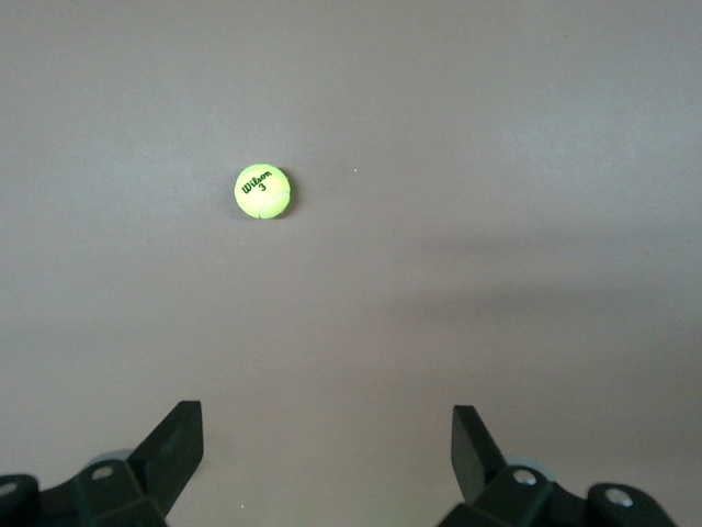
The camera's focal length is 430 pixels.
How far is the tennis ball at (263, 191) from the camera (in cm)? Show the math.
True size ≈ 6.8 cm
Edge pixels: (234, 191), (290, 191)
Apparent size = 290 - 234 = 56 px
Distance = focal length · true size / apparent size = 430 · 6.8 / 56 = 52.2 cm
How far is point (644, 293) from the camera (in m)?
0.603
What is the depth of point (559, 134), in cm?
56.6
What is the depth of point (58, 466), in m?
0.630
